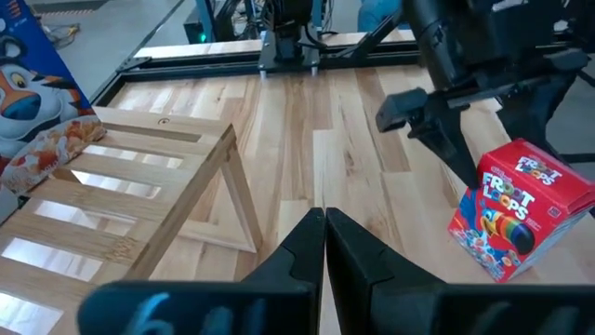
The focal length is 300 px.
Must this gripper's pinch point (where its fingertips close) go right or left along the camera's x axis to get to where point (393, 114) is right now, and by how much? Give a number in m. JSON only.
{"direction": "right", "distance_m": 0.071}

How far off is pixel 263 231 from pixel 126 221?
19.0 centimetres

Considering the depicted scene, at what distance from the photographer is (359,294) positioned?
0.066 meters

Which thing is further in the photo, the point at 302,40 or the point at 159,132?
the point at 302,40

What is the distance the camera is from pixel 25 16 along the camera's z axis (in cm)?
17.1

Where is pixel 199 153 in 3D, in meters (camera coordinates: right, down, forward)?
(-0.069, -0.012, 0.208)

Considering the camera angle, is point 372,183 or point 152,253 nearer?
point 152,253

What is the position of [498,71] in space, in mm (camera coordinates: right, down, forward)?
(173, -86, 259)

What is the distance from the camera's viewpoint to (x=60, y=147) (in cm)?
20.1

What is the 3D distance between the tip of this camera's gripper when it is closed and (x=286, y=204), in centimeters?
27.6

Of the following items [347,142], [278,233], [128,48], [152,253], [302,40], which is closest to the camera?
[152,253]

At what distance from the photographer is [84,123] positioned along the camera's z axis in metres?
0.212

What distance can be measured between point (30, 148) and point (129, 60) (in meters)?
0.602

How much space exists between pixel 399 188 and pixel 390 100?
0.532 ft

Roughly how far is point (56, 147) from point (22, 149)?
0.018 meters

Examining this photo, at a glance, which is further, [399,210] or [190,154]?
[399,210]

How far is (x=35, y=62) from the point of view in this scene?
0.179m

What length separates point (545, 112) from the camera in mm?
268

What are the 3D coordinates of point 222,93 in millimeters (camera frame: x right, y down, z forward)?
(-152, -151, 592)

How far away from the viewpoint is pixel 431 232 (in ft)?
1.110

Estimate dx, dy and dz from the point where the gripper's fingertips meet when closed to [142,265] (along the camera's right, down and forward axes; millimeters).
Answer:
(-93, 31, 48)

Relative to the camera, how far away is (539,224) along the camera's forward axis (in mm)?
229

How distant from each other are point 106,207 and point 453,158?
0.891 feet

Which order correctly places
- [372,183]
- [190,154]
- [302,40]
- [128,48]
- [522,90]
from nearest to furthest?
1. [190,154]
2. [522,90]
3. [372,183]
4. [302,40]
5. [128,48]

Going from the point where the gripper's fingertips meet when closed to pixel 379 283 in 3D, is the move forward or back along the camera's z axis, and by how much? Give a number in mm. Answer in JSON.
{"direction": "back", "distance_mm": 52}

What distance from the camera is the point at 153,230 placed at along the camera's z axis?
165mm

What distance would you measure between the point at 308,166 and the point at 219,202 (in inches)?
5.17
